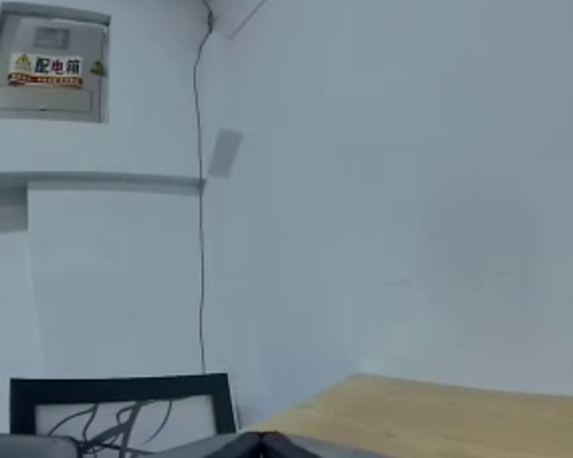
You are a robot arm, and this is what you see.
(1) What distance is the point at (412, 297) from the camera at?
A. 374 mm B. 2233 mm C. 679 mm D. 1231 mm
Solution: C
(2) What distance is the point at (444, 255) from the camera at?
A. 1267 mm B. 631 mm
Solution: B
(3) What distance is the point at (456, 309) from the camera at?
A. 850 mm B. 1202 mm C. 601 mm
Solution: C
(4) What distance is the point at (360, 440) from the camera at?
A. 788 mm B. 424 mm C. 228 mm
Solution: B
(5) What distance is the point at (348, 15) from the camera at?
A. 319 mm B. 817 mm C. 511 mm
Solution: B
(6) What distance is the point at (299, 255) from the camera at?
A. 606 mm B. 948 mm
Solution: B
